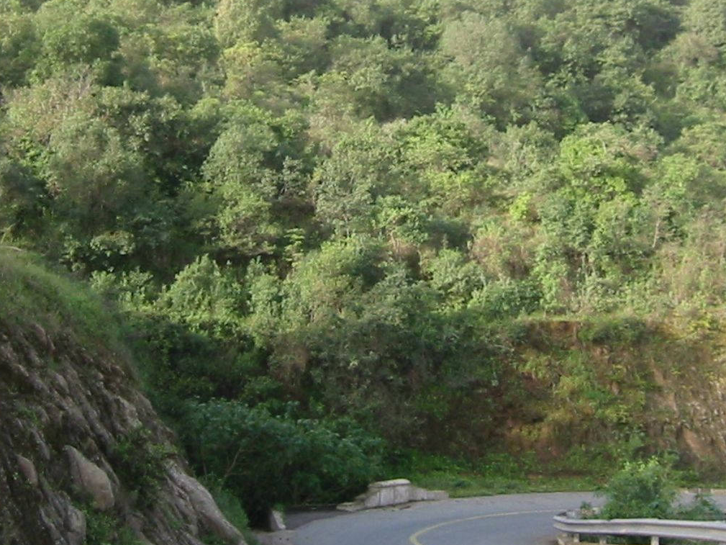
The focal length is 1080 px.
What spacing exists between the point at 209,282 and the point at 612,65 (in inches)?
1295

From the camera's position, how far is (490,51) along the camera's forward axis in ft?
185

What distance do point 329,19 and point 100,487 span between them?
49.4m

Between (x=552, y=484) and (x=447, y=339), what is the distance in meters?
5.96

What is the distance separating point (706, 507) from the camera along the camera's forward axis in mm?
18779

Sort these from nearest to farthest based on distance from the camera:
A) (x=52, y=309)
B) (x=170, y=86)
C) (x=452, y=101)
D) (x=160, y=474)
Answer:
(x=160, y=474) → (x=52, y=309) → (x=170, y=86) → (x=452, y=101)

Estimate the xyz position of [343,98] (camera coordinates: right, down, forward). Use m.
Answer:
(-0.89, -7.98, 49.35)

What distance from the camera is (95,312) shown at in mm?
23859

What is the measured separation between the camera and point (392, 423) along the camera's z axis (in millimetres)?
35283

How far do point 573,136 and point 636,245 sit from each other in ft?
27.7

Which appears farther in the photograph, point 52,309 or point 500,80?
point 500,80

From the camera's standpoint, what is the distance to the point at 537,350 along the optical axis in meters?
38.5

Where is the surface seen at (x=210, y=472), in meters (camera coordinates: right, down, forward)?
(-3.57, 4.67, 25.36)

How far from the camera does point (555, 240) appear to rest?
41.0 m

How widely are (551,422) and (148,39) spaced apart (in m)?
23.5

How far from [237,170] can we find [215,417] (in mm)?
15240

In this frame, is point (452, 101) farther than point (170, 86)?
Yes

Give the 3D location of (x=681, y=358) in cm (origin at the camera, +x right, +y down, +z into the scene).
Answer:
(1117, 300, 3843)

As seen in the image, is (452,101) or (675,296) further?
(452,101)

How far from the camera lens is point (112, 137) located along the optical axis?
36.7 metres

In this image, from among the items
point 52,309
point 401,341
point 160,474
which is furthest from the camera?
point 401,341

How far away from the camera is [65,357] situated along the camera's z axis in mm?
16183

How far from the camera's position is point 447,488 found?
33088 millimetres
